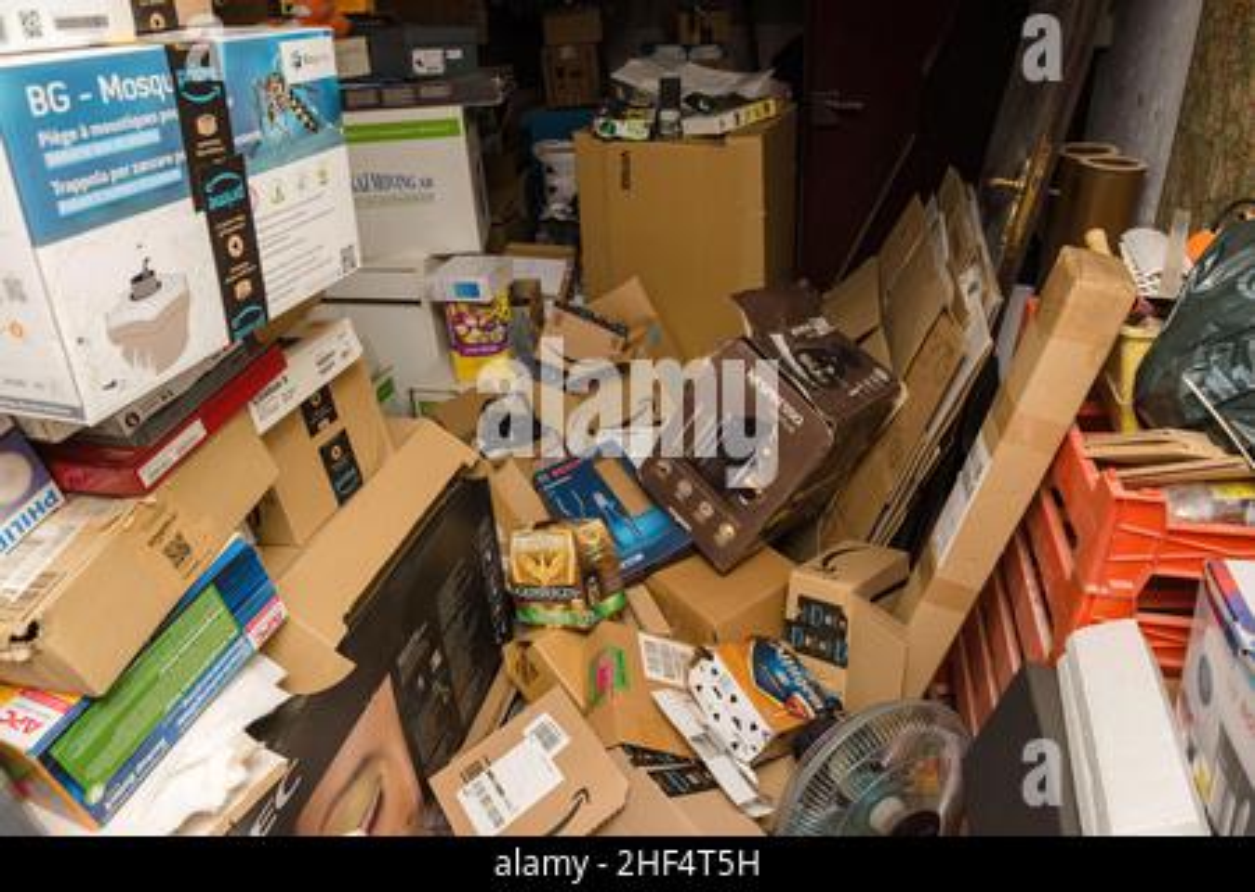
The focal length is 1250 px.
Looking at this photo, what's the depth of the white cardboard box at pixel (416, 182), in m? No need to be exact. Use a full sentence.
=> The depth of the white cardboard box at pixel (416, 182) is 2.90 metres.
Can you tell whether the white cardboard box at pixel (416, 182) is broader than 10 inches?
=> yes
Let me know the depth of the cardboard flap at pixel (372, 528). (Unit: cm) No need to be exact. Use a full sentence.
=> From the viewpoint of this photo, the cardboard flap at pixel (372, 528) is 198 centimetres away.
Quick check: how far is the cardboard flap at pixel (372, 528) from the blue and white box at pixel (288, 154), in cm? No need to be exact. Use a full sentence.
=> In the real scene, the cardboard flap at pixel (372, 528) and the blue and white box at pixel (288, 154) are separated by 59 centimetres, point to point.
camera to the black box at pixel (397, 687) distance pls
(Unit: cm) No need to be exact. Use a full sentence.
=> From where the picture was taken, the black box at pixel (397, 687) is about 196 centimetres away.
